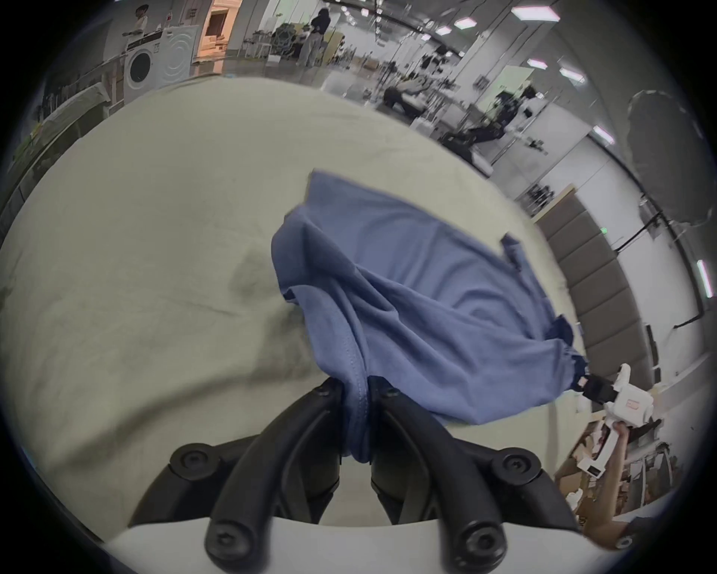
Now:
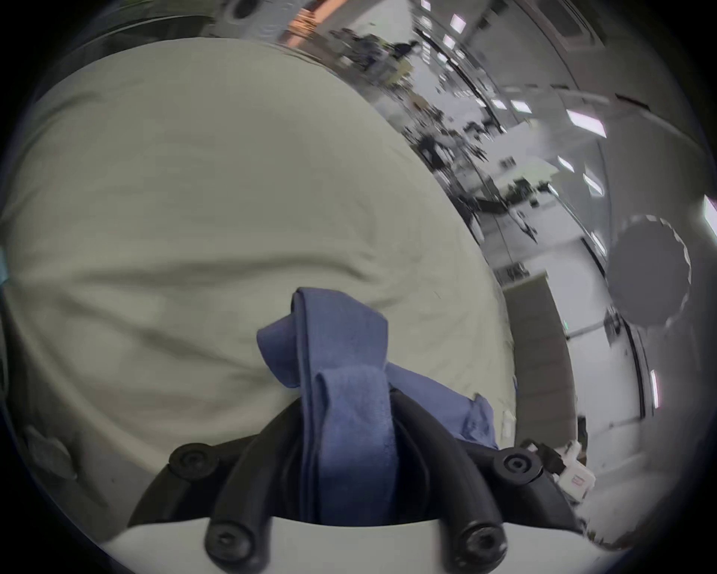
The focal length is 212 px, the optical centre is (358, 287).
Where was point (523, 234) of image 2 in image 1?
[530, 150]
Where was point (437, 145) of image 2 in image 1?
[404, 94]
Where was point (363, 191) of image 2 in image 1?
[259, 205]
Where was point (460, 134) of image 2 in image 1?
[421, 73]
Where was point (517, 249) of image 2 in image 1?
[530, 167]
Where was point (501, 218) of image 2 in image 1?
[501, 141]
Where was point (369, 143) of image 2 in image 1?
[281, 128]
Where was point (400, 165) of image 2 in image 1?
[339, 131]
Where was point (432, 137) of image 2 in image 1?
[394, 88]
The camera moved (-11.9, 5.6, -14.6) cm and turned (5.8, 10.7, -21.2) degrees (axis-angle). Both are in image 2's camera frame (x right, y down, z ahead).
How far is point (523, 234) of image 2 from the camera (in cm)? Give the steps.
Same point in image 1: (530, 150)
Lens distortion: too large to triangulate
Depth ≈ 257.4 cm
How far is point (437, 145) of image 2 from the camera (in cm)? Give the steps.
Same point in image 1: (404, 94)
Lens distortion: too large to triangulate
Depth ≈ 310.3 cm
